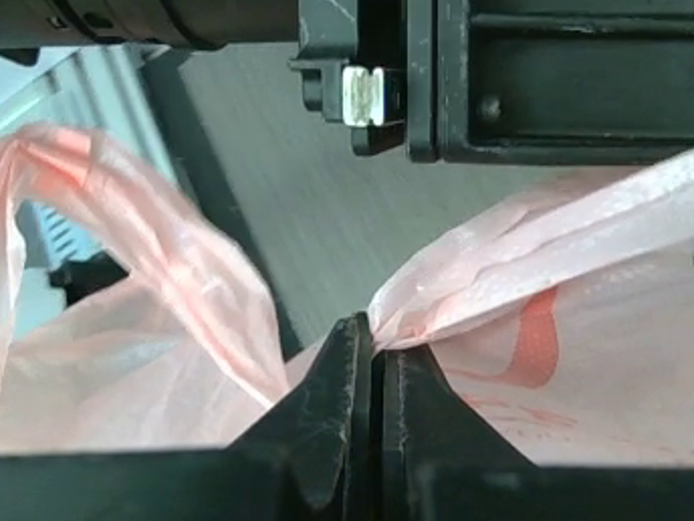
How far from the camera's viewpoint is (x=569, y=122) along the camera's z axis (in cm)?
14.0

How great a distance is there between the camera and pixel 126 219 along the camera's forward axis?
0.648 ft

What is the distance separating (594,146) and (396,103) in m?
0.035

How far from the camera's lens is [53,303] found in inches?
17.17

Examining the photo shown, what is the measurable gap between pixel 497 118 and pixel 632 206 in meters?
0.029

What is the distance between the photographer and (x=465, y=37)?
12.9 centimetres

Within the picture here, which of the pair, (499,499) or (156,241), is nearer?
(499,499)

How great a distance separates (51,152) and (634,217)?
0.140 m

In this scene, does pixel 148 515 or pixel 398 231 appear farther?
pixel 398 231

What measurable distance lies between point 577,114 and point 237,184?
0.484 meters

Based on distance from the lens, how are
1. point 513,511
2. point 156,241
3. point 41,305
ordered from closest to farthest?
point 513,511 < point 156,241 < point 41,305

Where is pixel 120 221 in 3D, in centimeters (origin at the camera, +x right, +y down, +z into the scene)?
(-5.5, -1.0, 19.8)

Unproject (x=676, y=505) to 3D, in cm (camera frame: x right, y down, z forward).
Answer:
(1.4, 1.0, 3.3)

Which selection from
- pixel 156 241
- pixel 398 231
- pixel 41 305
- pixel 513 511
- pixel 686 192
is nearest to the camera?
pixel 513 511

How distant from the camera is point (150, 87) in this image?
66.9 centimetres

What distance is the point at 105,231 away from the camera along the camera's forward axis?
0.200 meters

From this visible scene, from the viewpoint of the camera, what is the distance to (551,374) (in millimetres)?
150

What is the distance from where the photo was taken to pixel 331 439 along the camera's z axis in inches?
3.48

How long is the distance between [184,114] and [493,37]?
1.767 ft

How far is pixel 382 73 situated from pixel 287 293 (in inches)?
17.62

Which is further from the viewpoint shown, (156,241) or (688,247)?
(156,241)

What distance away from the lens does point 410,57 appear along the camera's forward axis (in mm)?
131

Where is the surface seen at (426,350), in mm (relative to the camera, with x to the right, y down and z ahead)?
(13, 14, 127)
